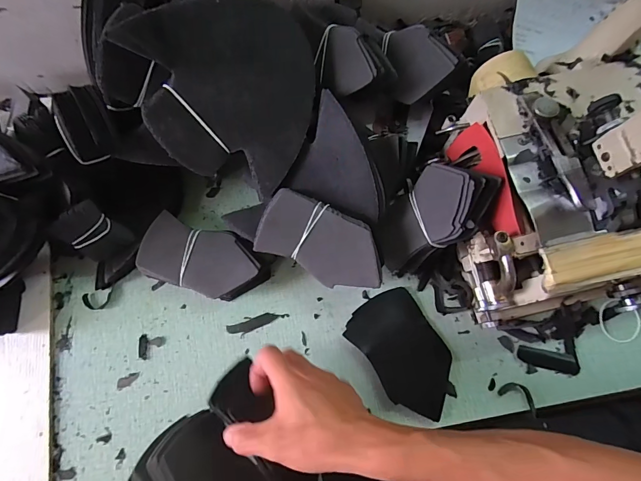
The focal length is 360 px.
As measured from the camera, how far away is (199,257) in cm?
42.6

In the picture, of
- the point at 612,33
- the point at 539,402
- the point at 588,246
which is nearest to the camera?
the point at 588,246

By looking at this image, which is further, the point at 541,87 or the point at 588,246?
the point at 541,87

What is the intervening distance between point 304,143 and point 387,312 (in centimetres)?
22.7

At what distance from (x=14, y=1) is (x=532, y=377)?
2.393 ft

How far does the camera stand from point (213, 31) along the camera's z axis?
357 millimetres

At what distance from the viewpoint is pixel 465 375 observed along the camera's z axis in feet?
1.414

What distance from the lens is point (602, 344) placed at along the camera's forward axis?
17.21 inches

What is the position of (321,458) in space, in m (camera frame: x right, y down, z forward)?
(0.001, 0.166, 0.273)

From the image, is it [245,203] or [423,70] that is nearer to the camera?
[423,70]

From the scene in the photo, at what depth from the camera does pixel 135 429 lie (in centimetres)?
41.3

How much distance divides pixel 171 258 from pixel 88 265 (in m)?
0.123

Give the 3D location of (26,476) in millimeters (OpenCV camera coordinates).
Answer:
(-318, 255, 388)

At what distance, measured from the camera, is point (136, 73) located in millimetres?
363

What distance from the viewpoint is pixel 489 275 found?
1.285 ft

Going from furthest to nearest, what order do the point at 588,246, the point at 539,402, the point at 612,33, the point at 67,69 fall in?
the point at 67,69 > the point at 539,402 > the point at 612,33 > the point at 588,246

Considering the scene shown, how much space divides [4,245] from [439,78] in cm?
50.3

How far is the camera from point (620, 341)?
43.5 cm

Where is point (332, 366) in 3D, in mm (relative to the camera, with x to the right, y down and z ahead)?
(15, 152, 435)

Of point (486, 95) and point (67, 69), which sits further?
point (67, 69)

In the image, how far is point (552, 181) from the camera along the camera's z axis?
34.1cm

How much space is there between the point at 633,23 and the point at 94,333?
0.666 meters

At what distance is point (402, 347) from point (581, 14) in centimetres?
55.1
